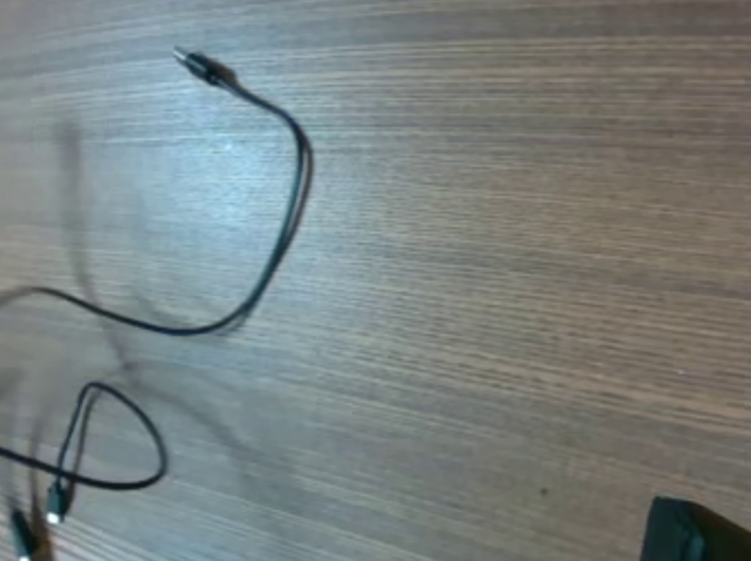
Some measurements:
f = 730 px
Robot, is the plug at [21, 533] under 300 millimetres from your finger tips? No.
